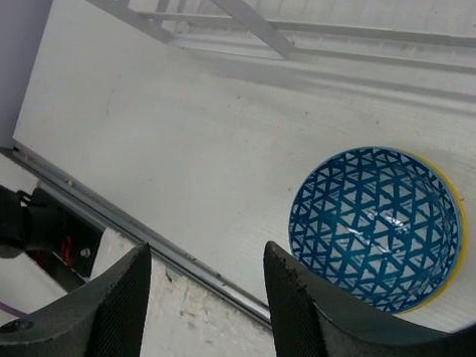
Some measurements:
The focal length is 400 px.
Forward gap along the tool axis between gripper tips and the blue bowl located at (375,229)? approx. 0.094m
Tell me if the blue bowl located at (375,229) is further right than the fingers. yes
